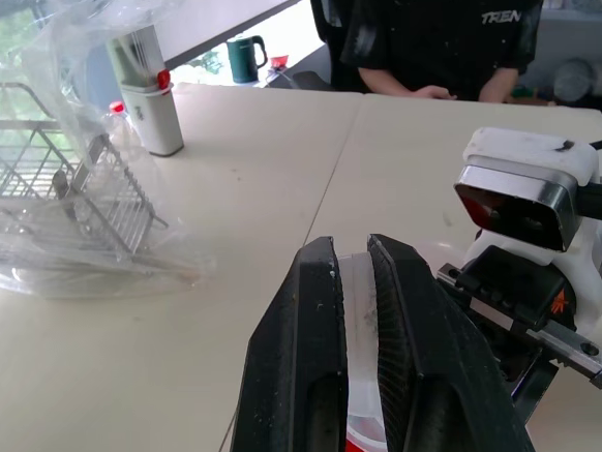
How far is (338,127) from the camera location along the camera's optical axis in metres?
0.632

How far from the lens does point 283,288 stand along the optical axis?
3.04 inches

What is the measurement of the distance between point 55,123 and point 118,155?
5.4 centimetres

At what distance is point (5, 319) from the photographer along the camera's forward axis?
378 millimetres

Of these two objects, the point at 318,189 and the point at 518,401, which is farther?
the point at 318,189

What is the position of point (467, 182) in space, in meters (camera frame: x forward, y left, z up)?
(0.155, -0.064, 0.017)

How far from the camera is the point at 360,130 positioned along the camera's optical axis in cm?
62.1

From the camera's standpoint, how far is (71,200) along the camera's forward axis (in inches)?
12.01

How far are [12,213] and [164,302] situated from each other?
142 mm

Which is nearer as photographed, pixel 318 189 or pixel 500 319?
pixel 500 319

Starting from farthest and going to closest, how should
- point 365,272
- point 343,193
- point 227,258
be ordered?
point 343,193 → point 227,258 → point 365,272

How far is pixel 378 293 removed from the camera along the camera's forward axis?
0.279 feet

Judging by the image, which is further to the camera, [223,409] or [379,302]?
[223,409]

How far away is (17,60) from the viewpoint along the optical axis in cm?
29.1

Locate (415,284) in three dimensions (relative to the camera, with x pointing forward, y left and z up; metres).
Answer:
(0.073, -0.020, -0.011)

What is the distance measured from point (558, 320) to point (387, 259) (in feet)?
0.424

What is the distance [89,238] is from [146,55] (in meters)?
0.293

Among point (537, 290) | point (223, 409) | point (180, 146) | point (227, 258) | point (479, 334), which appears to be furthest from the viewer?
point (180, 146)

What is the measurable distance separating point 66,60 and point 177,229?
0.622 feet

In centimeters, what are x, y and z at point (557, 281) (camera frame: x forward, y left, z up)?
(16.6, -10.6, -2.3)

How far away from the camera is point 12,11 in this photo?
290 millimetres

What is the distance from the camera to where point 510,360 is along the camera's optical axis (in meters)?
0.173

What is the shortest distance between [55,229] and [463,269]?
288mm
